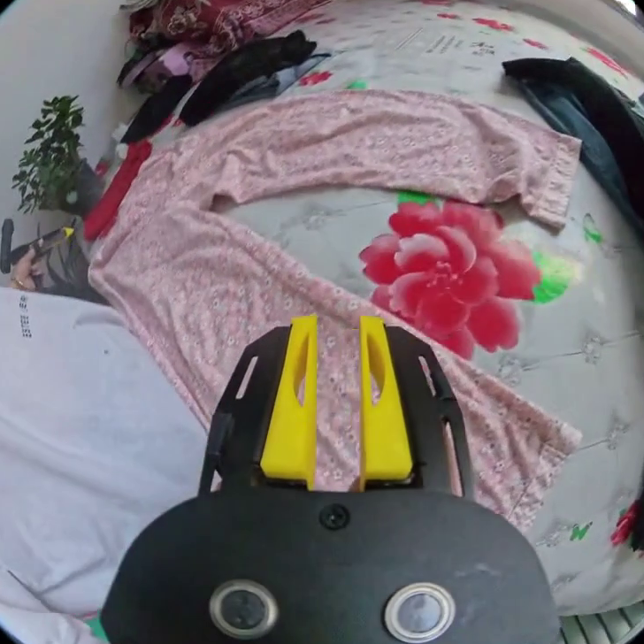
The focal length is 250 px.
Q1. What's the distance from my viewpoint to pixel (326, 102), in centimeters? Leave out the unit.
A1. 35.5

Q2. How far away does pixel (401, 237) sit from the point where this was shot, in centimeters? Leave out the unit.
A2. 26.3

Q3. From the viewpoint of this shot, is pixel (176, 213) under 92 centimetres away? Answer yes or no.
A3. Yes.

Q4. pixel (471, 180) or pixel (316, 174) nearer to camera
A4. pixel (471, 180)

